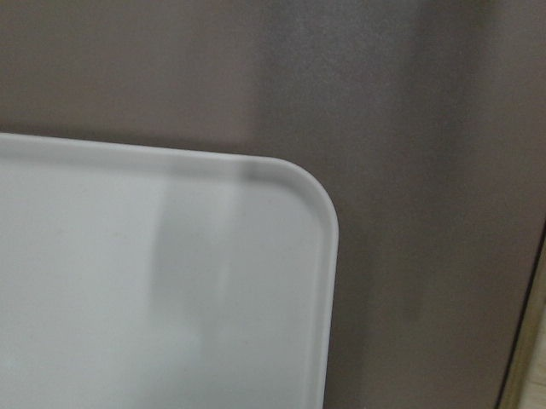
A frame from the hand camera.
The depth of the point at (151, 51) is 20.0 cm.
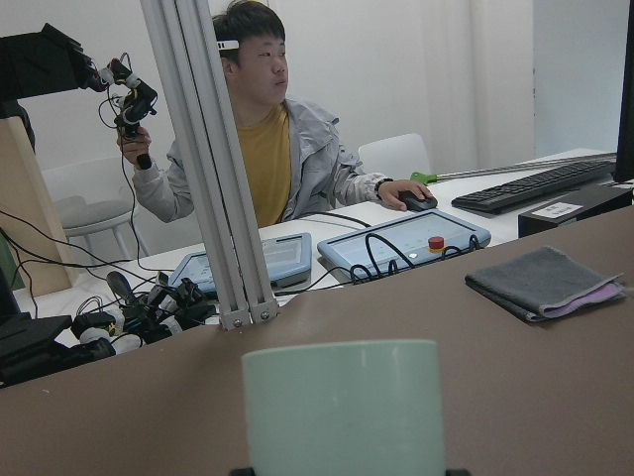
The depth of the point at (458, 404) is 37.6 cm.
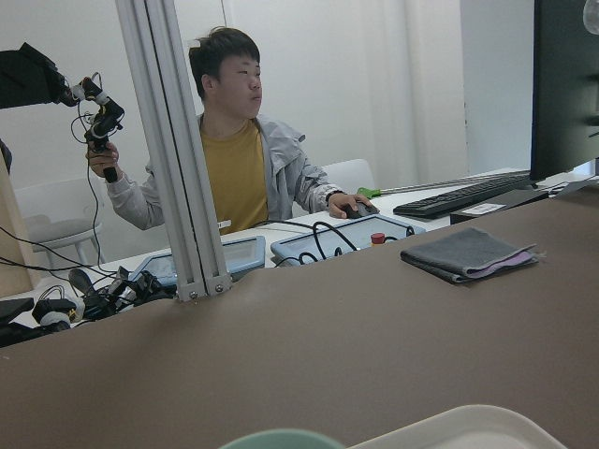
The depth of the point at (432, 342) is 38.7 cm.
